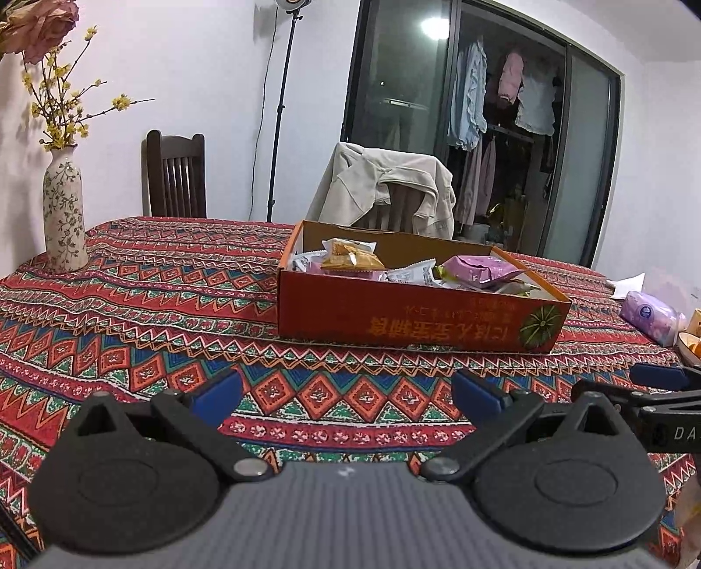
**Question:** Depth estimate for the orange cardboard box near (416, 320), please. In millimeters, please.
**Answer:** Looks like 311 mm.

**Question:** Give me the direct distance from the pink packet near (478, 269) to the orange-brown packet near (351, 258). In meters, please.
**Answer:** Approximately 0.143 m.

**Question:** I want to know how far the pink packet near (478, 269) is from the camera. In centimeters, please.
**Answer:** It's 34.5 cm away.

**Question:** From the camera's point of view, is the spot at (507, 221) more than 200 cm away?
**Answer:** yes

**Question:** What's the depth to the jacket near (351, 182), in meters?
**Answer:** Roughly 1.221 m from the viewpoint.

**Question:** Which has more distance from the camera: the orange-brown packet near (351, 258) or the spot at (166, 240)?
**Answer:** The spot at (166, 240), by depth.

